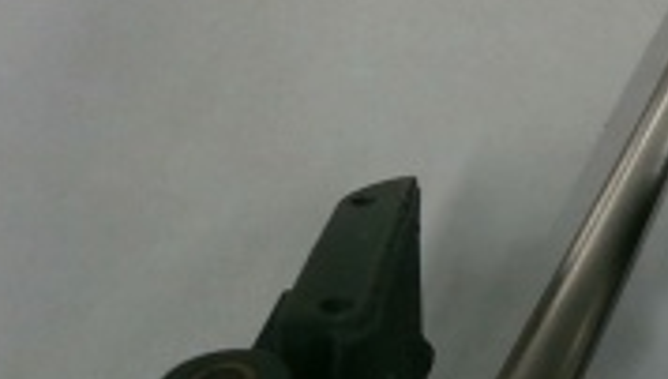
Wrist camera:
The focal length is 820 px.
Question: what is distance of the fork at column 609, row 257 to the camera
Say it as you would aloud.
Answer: one hundred seventeen millimetres

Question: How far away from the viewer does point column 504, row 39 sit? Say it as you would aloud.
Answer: one hundred twenty-one millimetres

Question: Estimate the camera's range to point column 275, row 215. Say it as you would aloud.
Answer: one hundred twenty-seven millimetres

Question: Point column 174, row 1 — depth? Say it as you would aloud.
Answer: one hundred thirty-one millimetres

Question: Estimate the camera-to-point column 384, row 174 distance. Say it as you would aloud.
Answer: one hundred twenty-four millimetres

